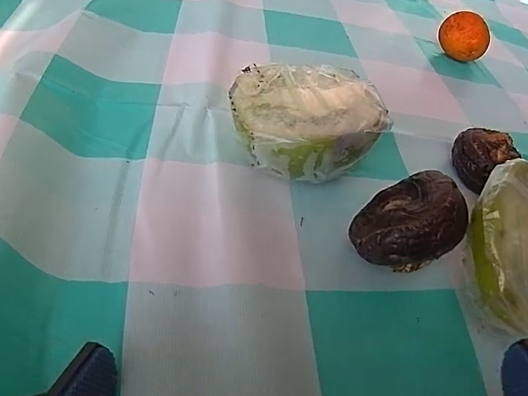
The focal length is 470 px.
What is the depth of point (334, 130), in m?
0.154
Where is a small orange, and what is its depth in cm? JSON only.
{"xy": [463, 33], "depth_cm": 29.9}
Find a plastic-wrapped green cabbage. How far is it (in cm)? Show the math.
Location: (306, 122)
Edges: (233, 120), (389, 126)
Apparent size = √((389 − 233)² + (126 − 120)²) = 156 px
Real size ≈ 5.5 cm
Depth = focal length × real size / apparent size = 470 × 5.5 / 156 = 16.6 cm
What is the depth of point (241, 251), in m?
0.154
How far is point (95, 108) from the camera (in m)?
0.183
